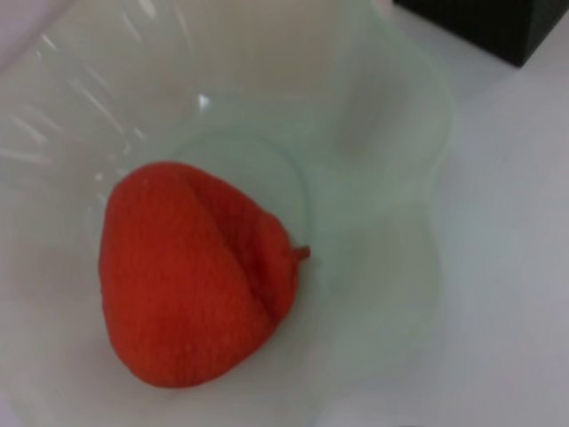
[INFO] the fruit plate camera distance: 211 millimetres
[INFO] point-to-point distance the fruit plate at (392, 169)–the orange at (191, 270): 86 millimetres
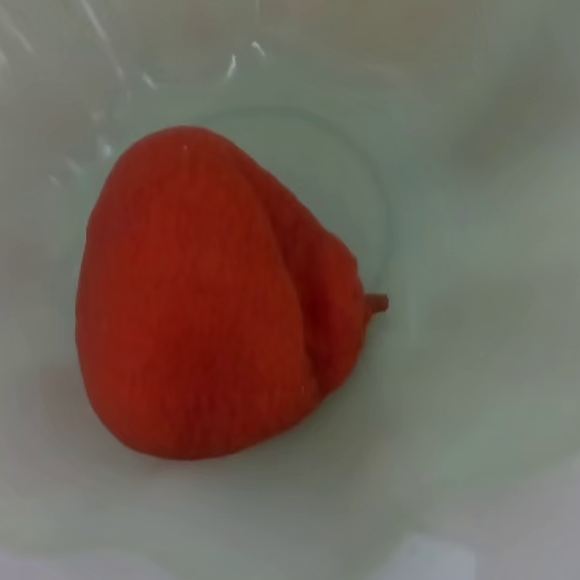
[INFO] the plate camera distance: 236 millimetres
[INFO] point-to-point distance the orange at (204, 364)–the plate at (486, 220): 96 millimetres
